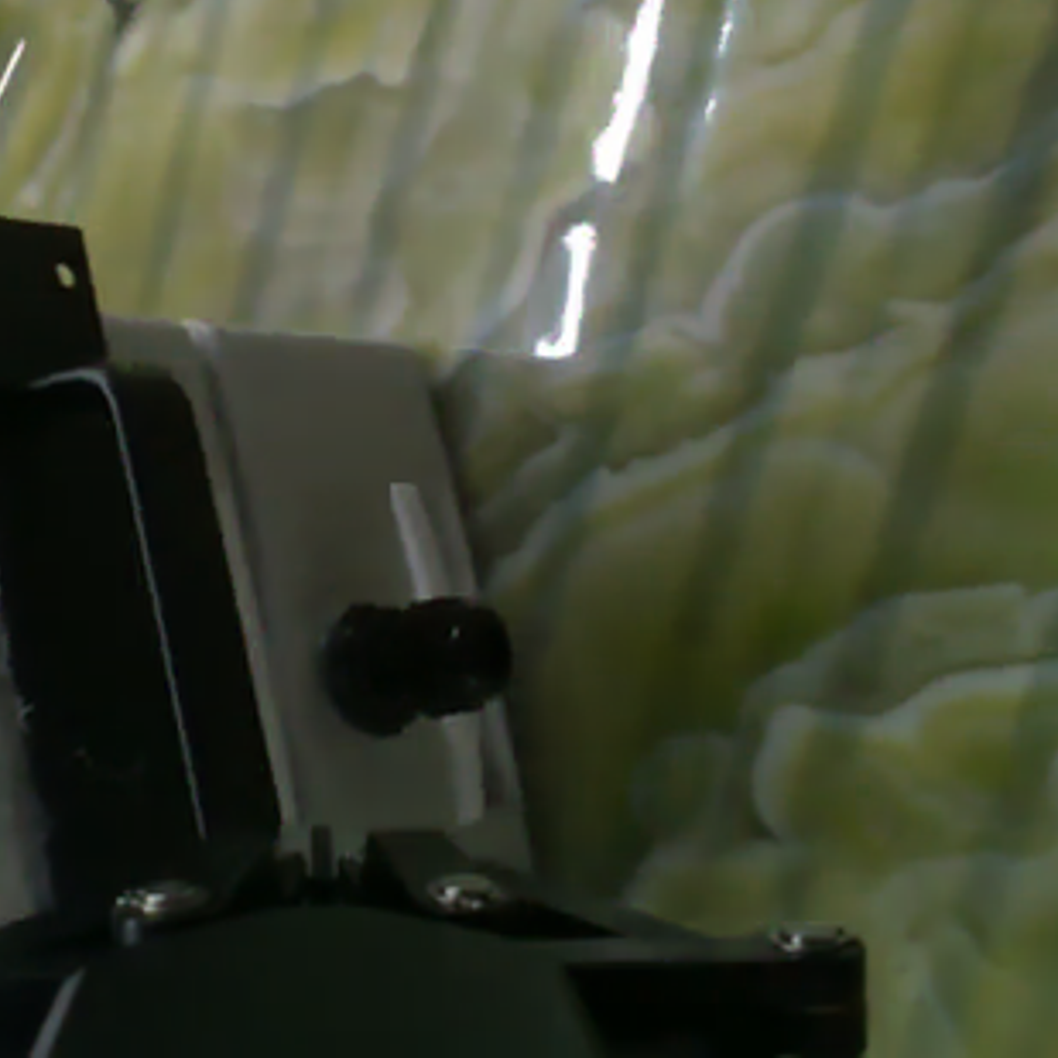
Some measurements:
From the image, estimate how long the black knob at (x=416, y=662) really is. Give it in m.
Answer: around 0.040 m
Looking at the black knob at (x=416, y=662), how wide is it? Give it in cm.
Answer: I'd say 2.3 cm.
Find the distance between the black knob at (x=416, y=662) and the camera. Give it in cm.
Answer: It's 32.9 cm away.
